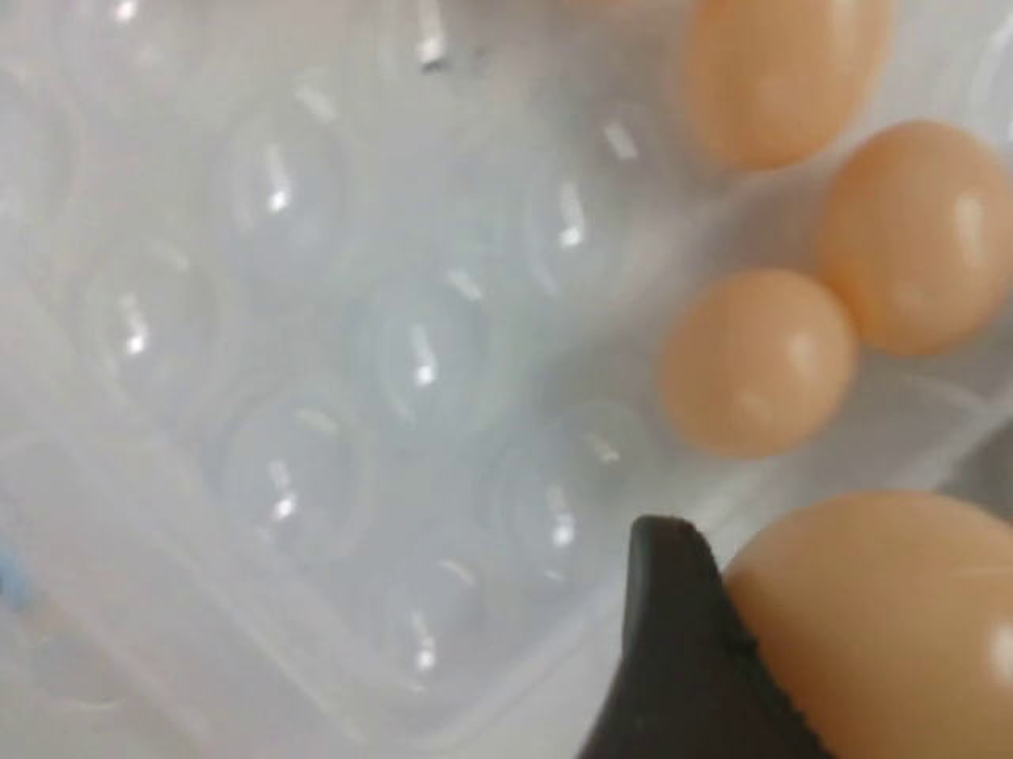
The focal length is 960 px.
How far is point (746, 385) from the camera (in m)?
0.211
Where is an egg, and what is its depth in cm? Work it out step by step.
Position in the image: (757, 359)
Edges: (686, 437), (830, 292)
Size in the image = √((830 - 686)² + (437 - 292)²) = 204 px
True size ≈ 4.5 cm
Depth = focal length × true size / size in the image = 960 × 4.5 / 204 = 21.2 cm
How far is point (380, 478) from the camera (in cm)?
26.5
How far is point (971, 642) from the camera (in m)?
0.112
